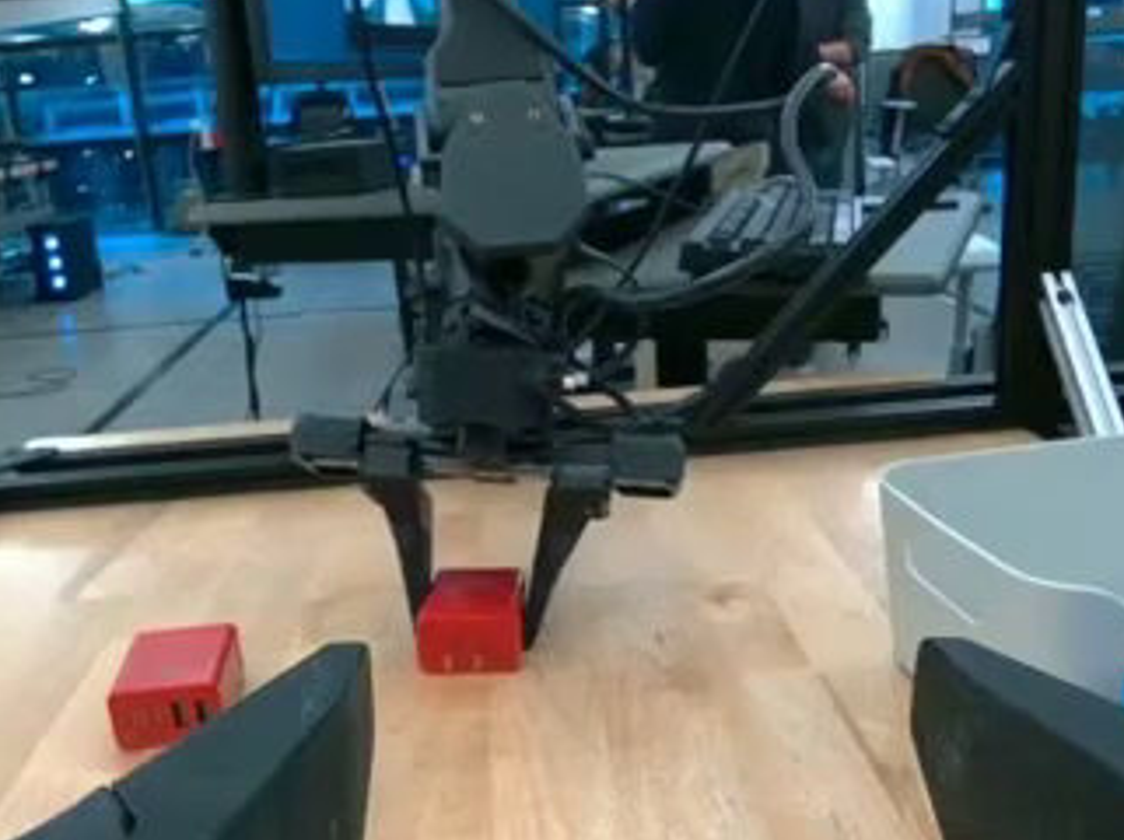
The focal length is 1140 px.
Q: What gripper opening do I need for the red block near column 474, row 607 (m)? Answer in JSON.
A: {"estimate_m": 0.045}
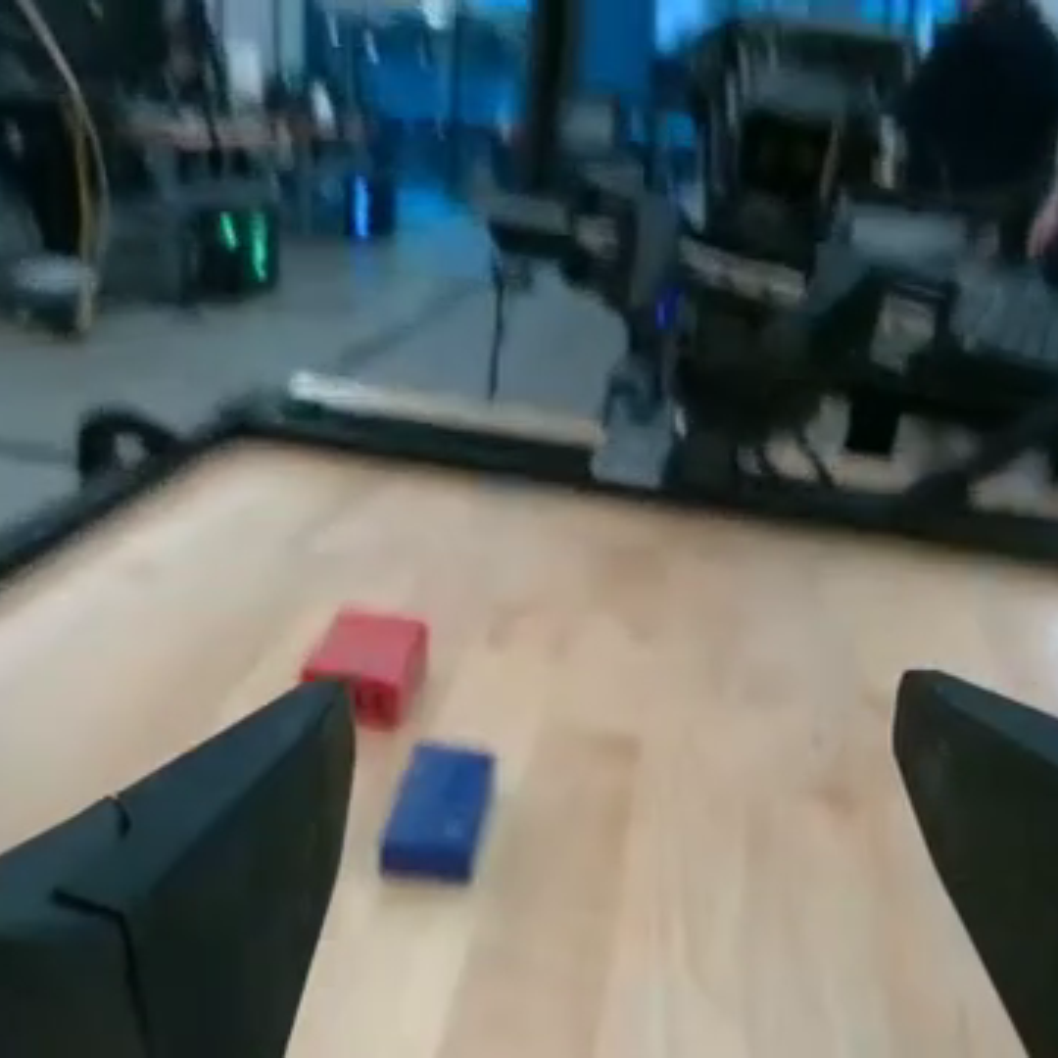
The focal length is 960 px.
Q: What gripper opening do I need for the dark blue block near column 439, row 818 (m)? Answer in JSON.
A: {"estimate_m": 0.035}
